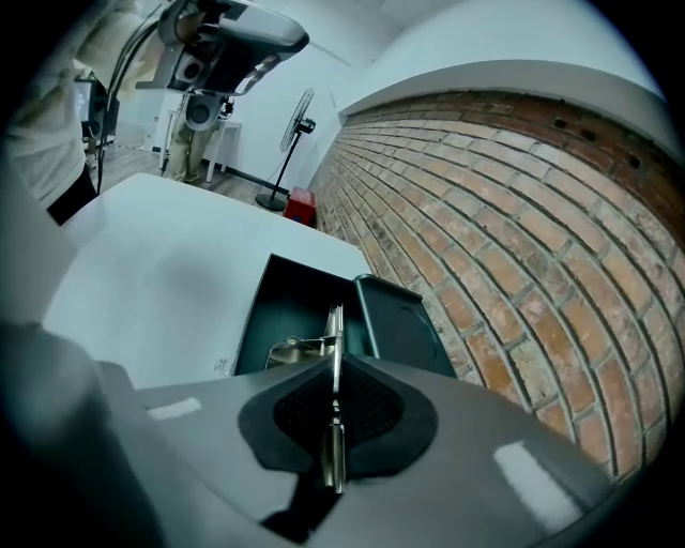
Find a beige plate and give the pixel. No beige plate in view, so I can't say.
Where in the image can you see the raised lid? (401, 321)
